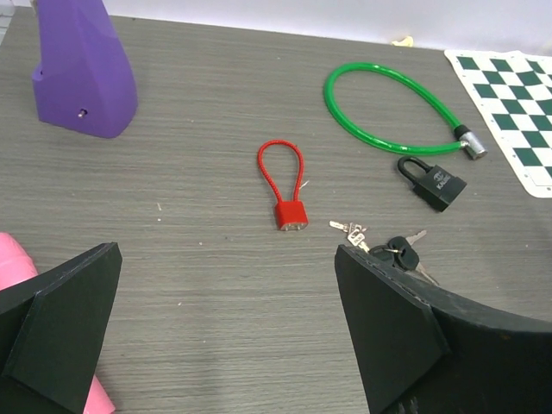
Prompt: On a mirror-reversed display of this view, which side of the keys at (x=398, y=252) would the pink cylinder at (x=6, y=263) show up on, right or left?
Response: right

Prompt: Drag the pink cylinder at (x=6, y=263) horizontally toward the nearest side edge of the frame. Which of its sides is at the front, left or right?
Response: left

Prompt: Gust hitting the keys at (x=398, y=252) on its outward-facing side: would it move left or right in the photo?
Response: left

